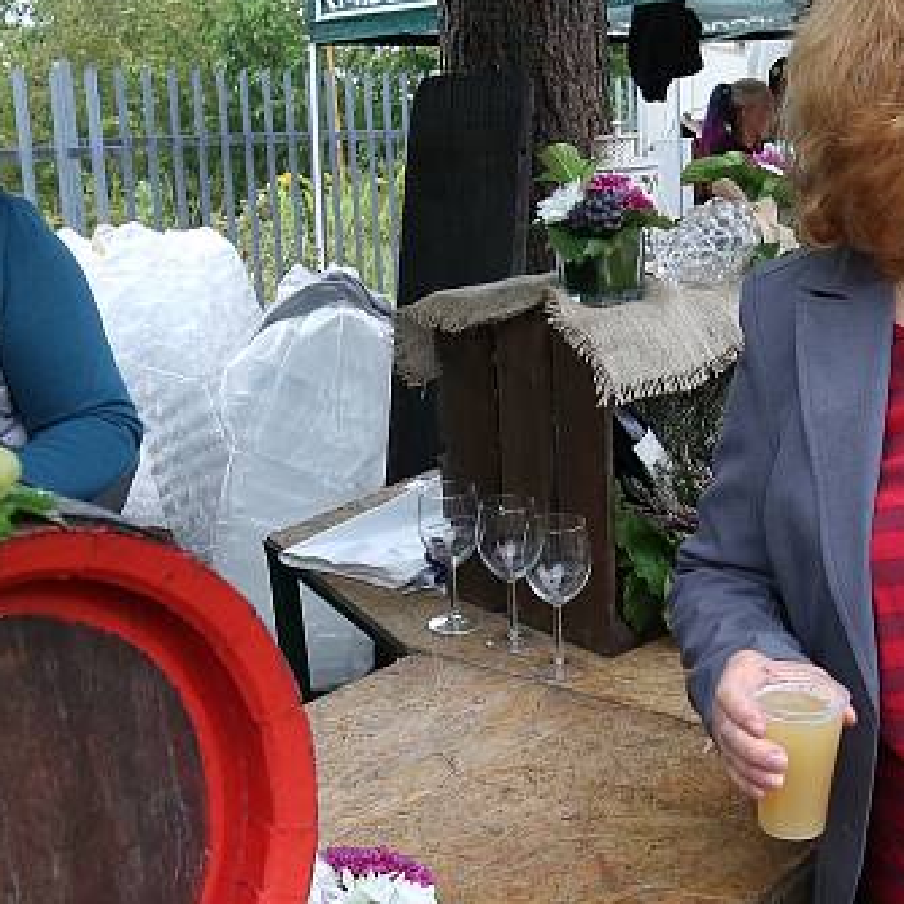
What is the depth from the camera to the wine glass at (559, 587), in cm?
224.4
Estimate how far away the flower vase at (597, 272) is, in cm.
246.3
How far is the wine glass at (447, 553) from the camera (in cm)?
256.4
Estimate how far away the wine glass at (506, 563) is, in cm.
228.1
